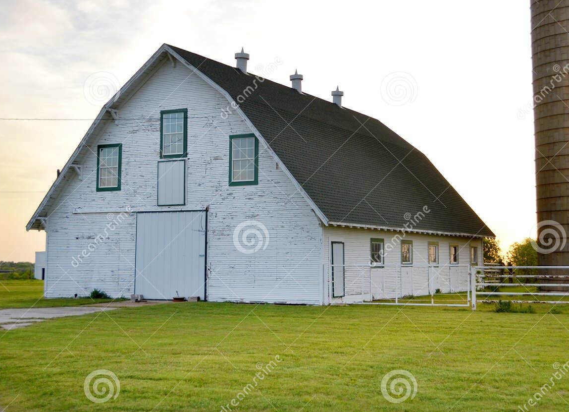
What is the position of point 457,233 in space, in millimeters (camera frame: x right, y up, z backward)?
(7492, -1204, -31036)

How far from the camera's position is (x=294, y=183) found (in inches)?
847

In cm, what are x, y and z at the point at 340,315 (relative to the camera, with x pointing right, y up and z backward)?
(147, -283, -1893)

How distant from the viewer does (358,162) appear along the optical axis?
2790 cm

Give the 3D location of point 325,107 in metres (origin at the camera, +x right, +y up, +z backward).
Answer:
(1.80, 4.32, -31.56)

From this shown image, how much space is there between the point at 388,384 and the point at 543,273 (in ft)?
64.3

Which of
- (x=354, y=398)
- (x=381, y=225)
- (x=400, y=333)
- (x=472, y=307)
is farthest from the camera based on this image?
(x=381, y=225)

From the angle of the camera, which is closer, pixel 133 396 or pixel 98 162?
pixel 133 396

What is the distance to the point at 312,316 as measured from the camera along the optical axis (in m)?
18.5

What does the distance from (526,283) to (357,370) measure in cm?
2324

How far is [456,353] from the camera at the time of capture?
1150 centimetres

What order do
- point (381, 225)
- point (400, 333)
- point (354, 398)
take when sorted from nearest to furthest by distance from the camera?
point (354, 398)
point (400, 333)
point (381, 225)

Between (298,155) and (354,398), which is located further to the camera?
(298,155)

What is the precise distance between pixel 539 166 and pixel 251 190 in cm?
1081

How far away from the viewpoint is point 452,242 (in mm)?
31980

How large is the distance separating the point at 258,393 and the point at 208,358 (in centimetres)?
278

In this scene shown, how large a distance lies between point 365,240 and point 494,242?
69.1ft

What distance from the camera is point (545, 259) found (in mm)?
25849

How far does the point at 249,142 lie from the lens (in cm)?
2308

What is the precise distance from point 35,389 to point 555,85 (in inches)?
842

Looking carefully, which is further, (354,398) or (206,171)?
(206,171)

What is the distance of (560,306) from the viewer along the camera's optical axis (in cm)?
2198

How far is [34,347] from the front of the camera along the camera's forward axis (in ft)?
41.3
